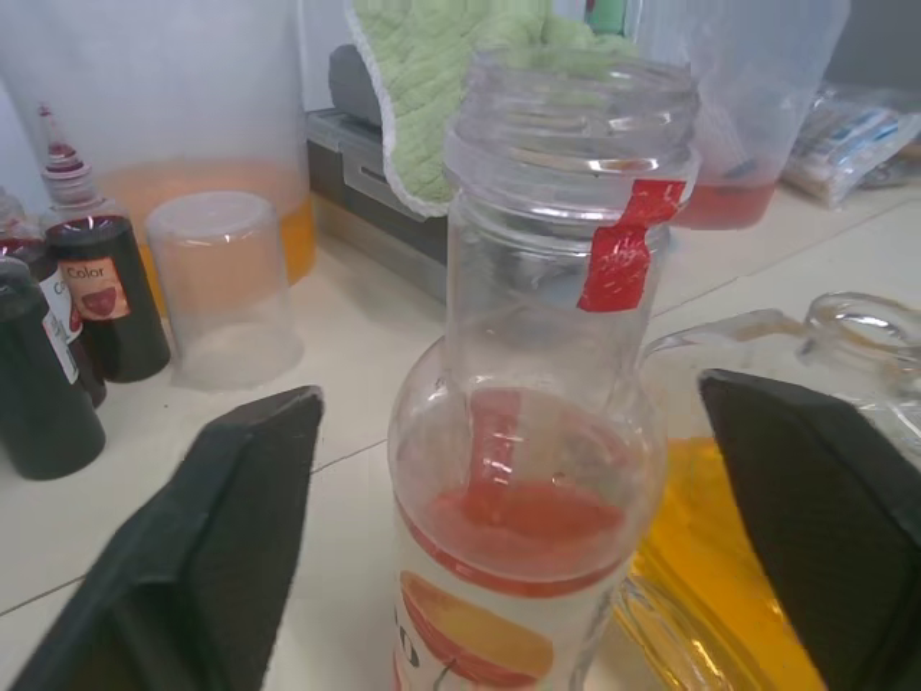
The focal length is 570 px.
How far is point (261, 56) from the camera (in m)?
0.31
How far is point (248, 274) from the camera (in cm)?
29.6
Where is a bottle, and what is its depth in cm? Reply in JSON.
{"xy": [88, 229], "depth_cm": 26.9}
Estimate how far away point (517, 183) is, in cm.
7.9
